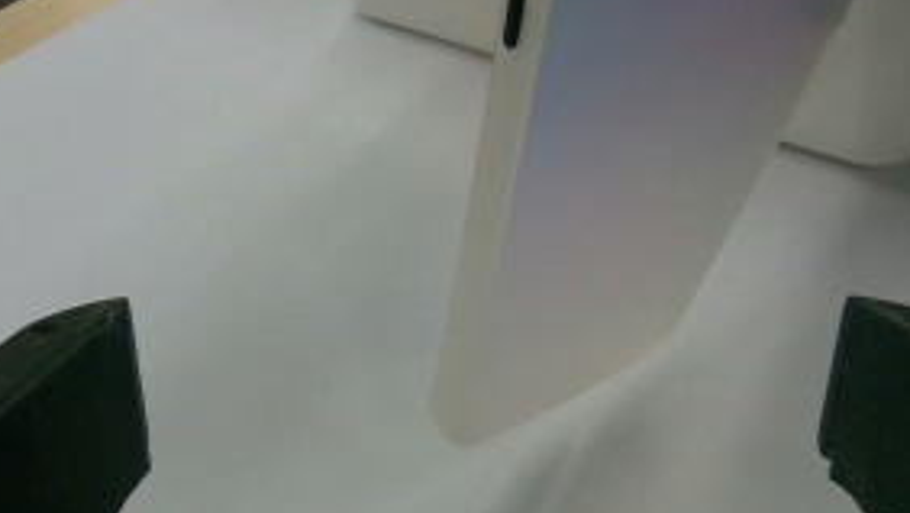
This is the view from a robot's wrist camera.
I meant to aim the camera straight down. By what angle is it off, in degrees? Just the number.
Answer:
42
